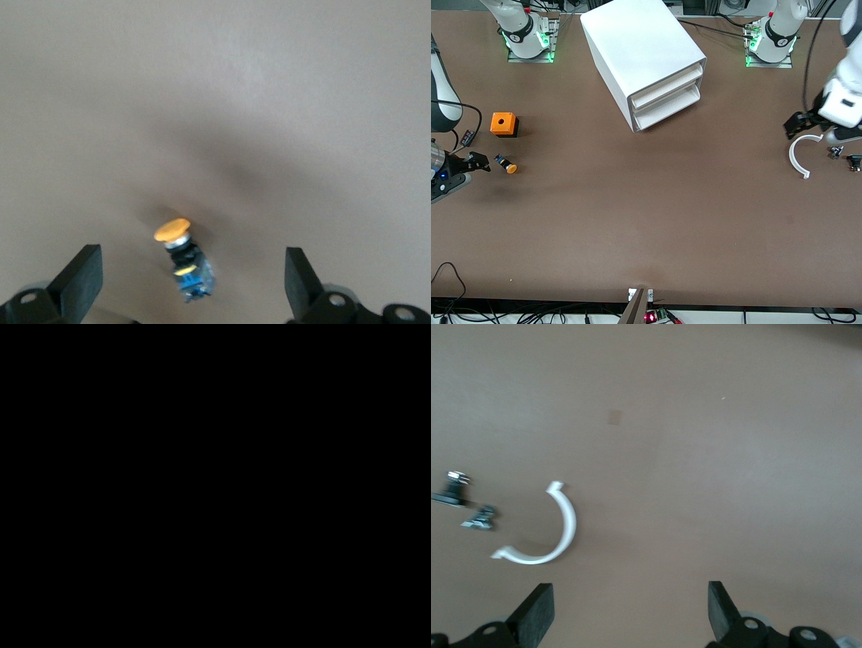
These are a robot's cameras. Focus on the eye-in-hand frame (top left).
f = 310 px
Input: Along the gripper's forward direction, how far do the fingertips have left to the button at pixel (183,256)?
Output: 14.7 centimeters
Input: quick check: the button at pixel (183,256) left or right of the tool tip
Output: left
